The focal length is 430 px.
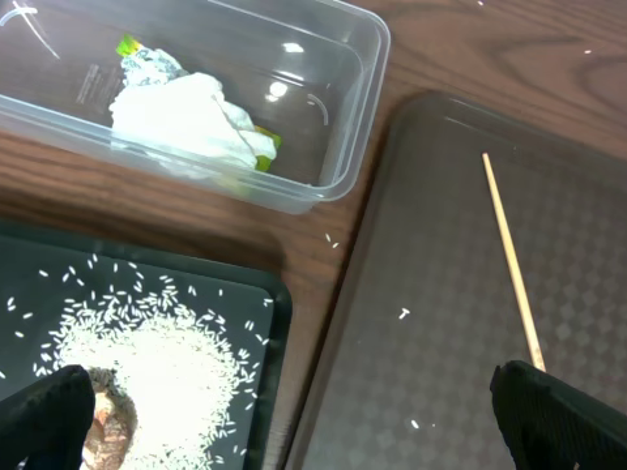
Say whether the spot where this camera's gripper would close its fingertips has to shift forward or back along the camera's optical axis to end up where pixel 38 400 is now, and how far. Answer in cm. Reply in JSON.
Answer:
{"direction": "back", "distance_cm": 2.2}

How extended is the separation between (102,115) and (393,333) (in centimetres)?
29.4

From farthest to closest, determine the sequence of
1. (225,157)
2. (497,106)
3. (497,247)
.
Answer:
1. (497,106)
2. (497,247)
3. (225,157)

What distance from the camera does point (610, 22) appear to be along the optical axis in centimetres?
43.5

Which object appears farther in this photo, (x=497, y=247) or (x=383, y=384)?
(x=497, y=247)

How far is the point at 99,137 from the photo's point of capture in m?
0.258

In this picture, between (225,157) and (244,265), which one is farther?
(244,265)

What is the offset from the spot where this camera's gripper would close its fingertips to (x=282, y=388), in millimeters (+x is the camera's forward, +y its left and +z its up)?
(229, 18, -84)

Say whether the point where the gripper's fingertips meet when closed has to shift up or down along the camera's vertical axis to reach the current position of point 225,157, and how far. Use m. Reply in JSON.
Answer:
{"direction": "up", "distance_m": 0.091}

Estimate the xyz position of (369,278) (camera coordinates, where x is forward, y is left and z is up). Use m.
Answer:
(0.347, -0.045, -0.035)

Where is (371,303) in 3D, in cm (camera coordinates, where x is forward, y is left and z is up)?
(34.4, -4.6, -5.5)

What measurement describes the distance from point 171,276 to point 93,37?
0.704 feet

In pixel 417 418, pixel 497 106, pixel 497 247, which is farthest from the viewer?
pixel 497 106

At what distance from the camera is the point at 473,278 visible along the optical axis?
1.187ft

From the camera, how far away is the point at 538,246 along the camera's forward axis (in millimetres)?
377

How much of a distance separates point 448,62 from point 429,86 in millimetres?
34

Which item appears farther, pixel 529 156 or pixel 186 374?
pixel 529 156

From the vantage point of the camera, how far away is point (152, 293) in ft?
1.040

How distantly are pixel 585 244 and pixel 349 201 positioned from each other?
0.707 feet

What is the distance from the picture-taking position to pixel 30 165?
0.322 m

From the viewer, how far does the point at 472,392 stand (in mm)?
345

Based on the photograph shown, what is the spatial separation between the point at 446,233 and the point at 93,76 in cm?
32.2

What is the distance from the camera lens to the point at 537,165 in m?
0.390

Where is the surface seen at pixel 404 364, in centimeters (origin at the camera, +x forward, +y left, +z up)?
(34.0, -7.2, -10.3)

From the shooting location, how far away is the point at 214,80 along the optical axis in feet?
0.980

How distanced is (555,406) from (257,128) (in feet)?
0.939

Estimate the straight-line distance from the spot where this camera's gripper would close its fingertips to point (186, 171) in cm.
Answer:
23.5
